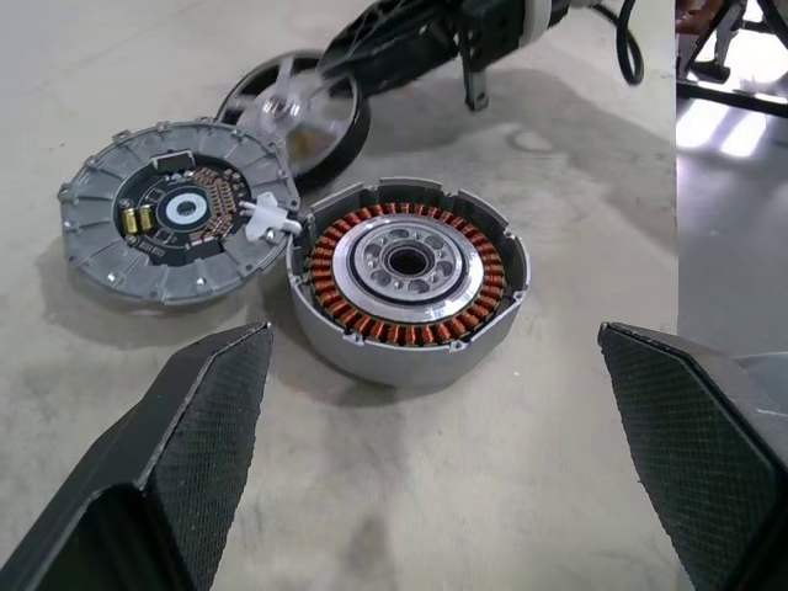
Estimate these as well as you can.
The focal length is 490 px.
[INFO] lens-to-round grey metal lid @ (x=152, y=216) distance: 19.0 centimeters
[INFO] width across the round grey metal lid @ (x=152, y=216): 9.2 centimeters
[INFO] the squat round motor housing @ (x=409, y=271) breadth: 9.1 centimeters
